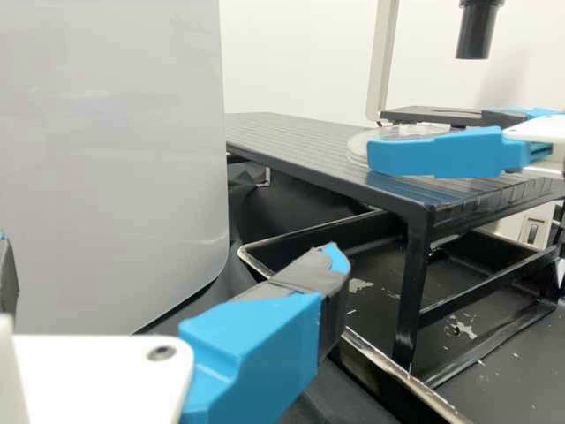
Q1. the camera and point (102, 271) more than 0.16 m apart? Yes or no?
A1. Yes.

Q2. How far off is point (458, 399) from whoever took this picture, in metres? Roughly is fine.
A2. 0.30 m.

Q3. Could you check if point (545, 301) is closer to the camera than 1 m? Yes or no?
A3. Yes.

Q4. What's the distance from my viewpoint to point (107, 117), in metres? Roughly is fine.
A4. 0.29 m.

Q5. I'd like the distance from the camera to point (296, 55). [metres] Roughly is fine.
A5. 1.10 m.

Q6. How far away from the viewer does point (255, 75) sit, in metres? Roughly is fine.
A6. 1.13 m.

